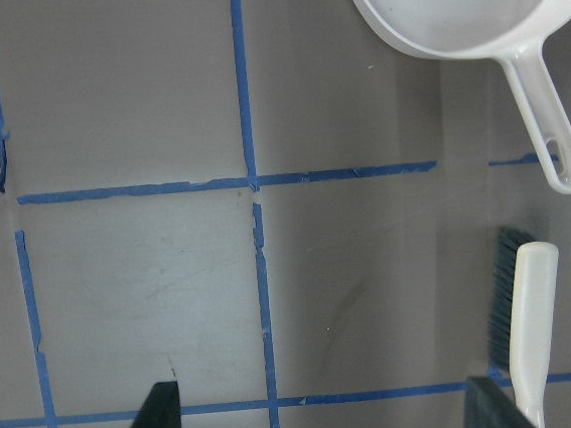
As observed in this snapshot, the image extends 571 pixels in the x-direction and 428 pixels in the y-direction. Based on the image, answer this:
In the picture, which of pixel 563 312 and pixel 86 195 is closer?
pixel 86 195

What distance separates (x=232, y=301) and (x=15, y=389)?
25.0cm

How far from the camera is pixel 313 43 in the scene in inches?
17.75

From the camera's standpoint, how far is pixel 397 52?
1.491 ft

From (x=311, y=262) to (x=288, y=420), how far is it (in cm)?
17.7

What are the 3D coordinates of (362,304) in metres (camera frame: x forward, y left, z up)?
(0.486, -0.080, -0.095)

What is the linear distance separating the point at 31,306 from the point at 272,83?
1.098ft

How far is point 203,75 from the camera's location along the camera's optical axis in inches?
17.79

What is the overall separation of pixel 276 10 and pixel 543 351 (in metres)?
0.410

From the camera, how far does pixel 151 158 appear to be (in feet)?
1.513

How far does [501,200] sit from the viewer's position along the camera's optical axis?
47.6 cm

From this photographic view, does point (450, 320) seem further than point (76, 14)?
Yes

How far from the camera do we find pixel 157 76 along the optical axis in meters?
0.451

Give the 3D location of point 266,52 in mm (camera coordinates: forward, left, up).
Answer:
(451, 18, 154)

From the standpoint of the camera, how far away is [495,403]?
126 mm

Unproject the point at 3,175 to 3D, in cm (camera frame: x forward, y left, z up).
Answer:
(46.0, 27.8, 3.8)

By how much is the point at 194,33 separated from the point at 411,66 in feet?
0.689

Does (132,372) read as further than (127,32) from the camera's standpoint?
Yes

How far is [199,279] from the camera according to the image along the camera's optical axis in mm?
479

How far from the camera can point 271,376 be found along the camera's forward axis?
494 mm

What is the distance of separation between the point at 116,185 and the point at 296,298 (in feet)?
0.704
